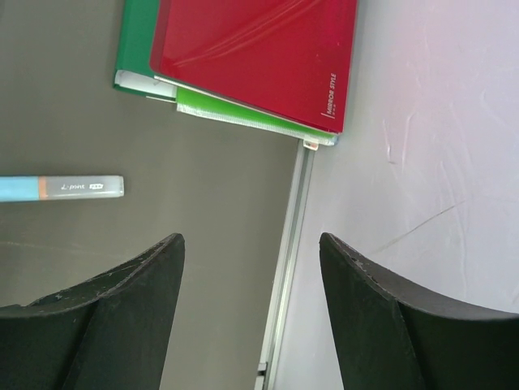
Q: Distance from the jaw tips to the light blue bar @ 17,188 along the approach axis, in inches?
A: 4.8 in
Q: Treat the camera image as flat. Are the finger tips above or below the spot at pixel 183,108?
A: Below
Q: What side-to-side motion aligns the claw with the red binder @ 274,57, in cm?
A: 2.2 cm to the right
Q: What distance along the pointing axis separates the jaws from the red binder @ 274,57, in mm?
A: 280 mm
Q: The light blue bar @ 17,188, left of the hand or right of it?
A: Left
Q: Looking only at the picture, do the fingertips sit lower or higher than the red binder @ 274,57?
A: Lower
